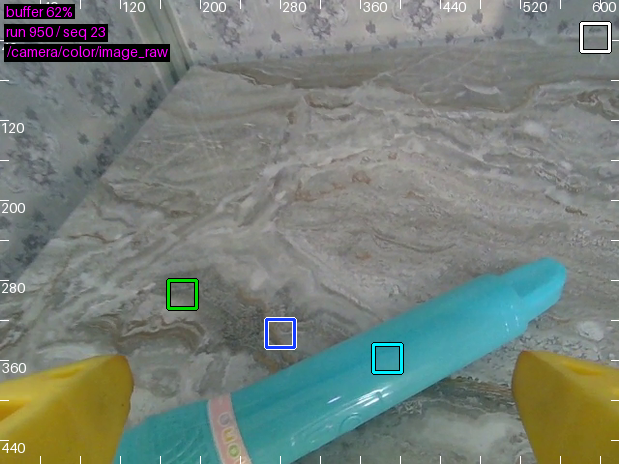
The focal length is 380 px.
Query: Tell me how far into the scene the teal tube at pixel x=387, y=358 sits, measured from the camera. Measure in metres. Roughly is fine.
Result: 0.15
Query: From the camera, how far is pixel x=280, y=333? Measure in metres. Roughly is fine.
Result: 0.21
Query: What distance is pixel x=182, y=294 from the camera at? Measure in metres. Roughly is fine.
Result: 0.24
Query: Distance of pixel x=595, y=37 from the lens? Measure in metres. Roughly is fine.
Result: 0.37
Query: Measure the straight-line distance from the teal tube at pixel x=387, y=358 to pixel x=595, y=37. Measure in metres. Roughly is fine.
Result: 0.41
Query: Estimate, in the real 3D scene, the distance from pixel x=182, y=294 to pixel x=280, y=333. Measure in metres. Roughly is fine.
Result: 0.07
